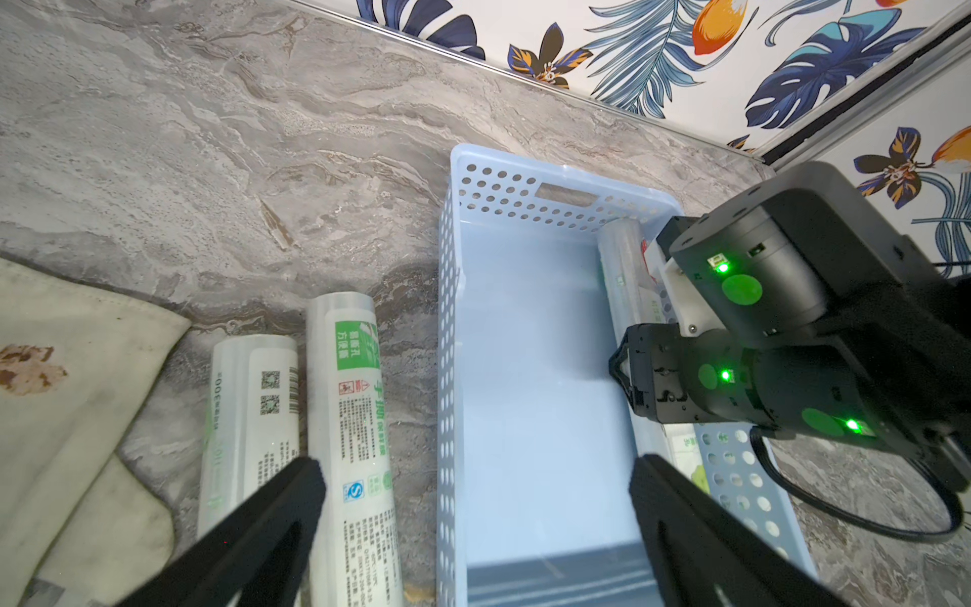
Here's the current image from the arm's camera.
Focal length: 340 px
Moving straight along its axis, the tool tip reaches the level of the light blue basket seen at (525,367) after 7.2 inches.
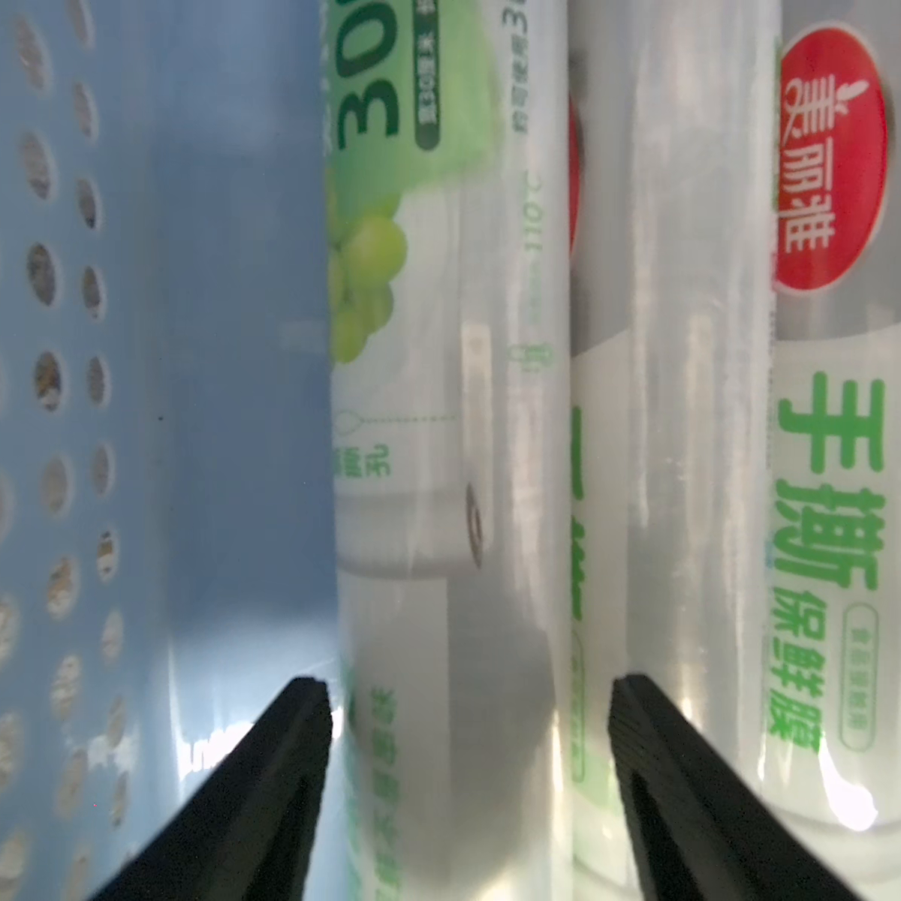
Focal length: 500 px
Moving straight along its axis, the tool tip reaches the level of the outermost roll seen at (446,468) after 0.5 inches.
